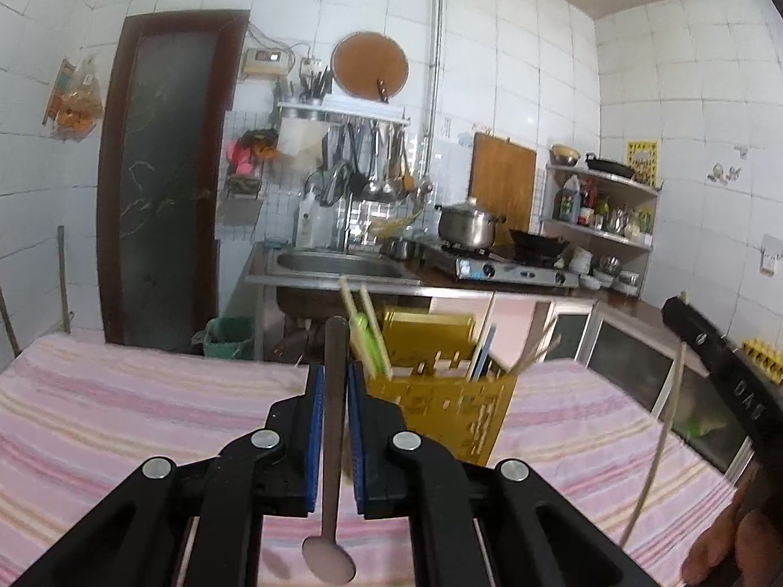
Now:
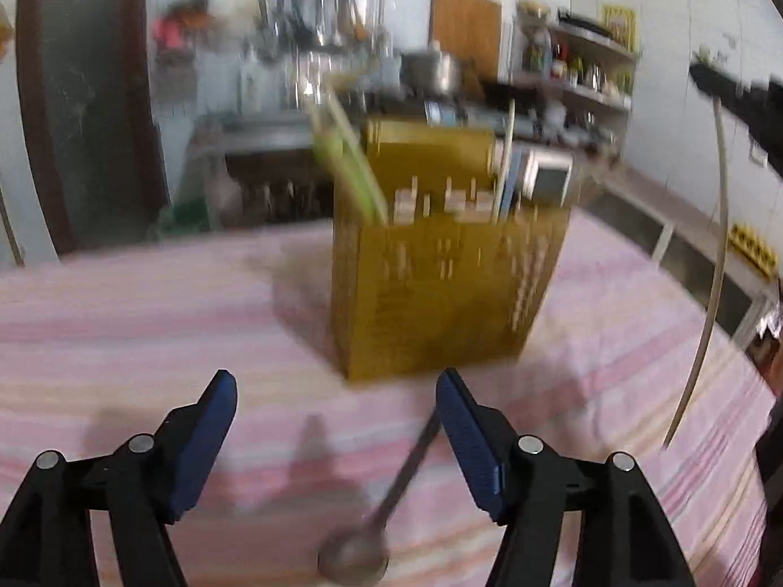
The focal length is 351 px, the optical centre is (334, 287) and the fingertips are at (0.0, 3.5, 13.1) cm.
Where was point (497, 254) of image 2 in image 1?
[464, 405]
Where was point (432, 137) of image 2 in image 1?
[432, 319]
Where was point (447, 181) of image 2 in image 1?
[437, 354]
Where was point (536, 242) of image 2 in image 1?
[490, 398]
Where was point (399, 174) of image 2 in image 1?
[404, 342]
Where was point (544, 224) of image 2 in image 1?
[495, 386]
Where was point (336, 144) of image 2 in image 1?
[359, 320]
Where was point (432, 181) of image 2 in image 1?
[428, 351]
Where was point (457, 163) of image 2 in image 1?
[447, 338]
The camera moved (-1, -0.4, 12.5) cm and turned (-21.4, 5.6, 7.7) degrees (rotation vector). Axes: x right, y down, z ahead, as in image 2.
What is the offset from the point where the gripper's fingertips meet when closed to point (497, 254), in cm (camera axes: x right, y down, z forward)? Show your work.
Same point in image 1: (464, 405)
Lens distortion: noticeable, but triangulation still works here
Corrected for the turn = (464, 405) rotated by (21.4, -5.6, -7.7) degrees = (426, 254)
Parallax in x = 426 − 497 = -71 px
Pixels from centre = 426 − 334 = 92 px
Depth = (focal length × move right − pixels from centre × move ahead) ÷ parallax = (351 × (-1) − 92 × 12.5) ÷ (-71) = (-351 − 1150) ÷ (-71) = -1501 ÷ (-71) = 21.1 cm
Right of the camera ≈ 10.6 cm
Down from the camera ≈ -2.2 cm
From the fingertips = (right, down, depth) − fingertips = (10.6, -2.2, 21.1) − (0.0, 3.5, 13.1) = (10.6, -5.7, 8.0) cm
Between the fingers? no
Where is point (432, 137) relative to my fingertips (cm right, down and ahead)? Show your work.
Same point in image 1: (432, 319)
Lens distortion: too large to triangulate
Depth ≈ 22.9 cm
Right of the camera ≈ 7.1 cm
Down from the camera ≈ -10.8 cm
From the fingertips = (right, down, depth) − fingertips = (7.1, -10.8, 22.9) − (0.0, 3.5, 13.1) = (7.1, -14.3, 9.8) cm
Between the fingers? no
